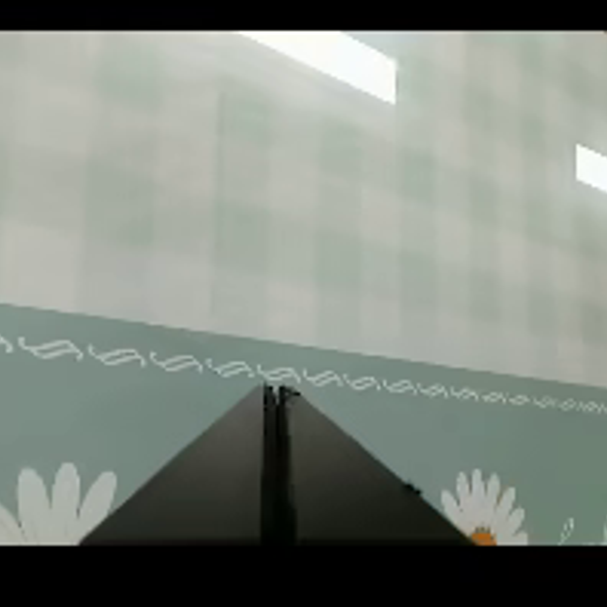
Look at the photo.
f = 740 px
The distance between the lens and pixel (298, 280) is 0.455 meters.
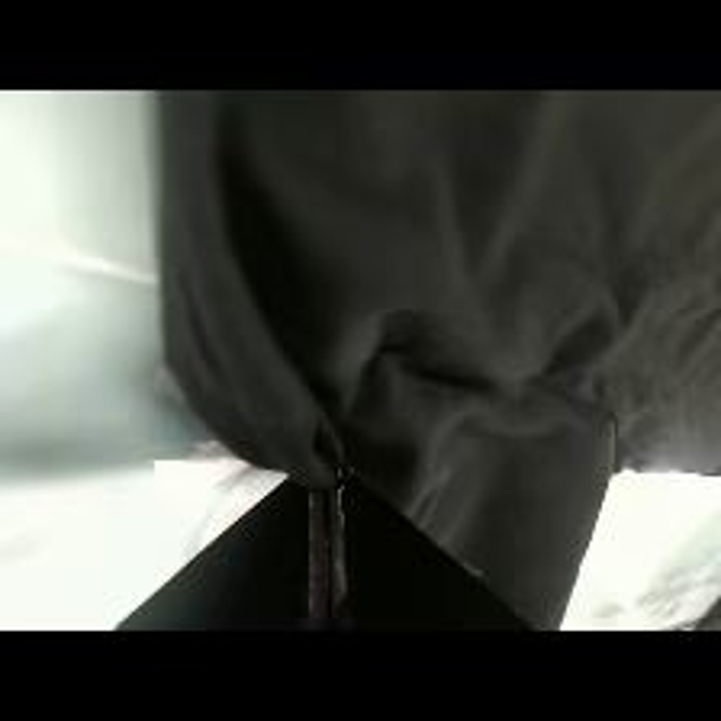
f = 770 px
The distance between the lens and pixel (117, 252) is 0.108 meters.
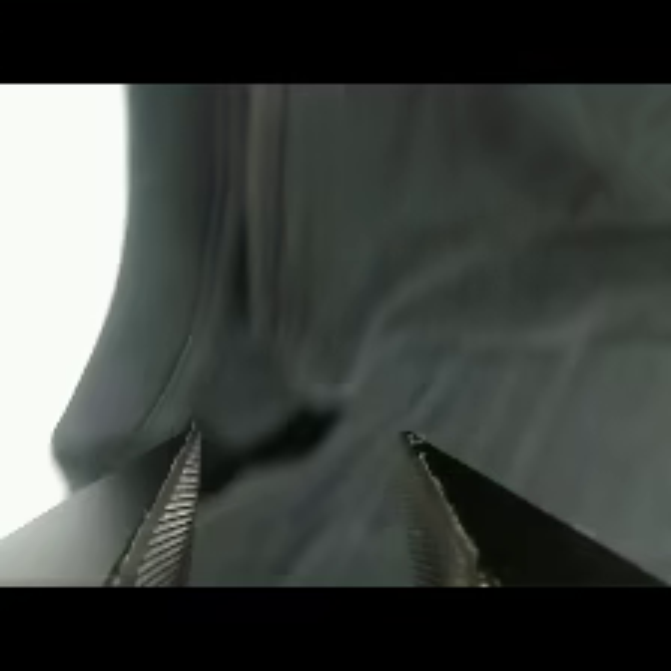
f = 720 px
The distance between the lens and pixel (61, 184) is 0.161 meters.
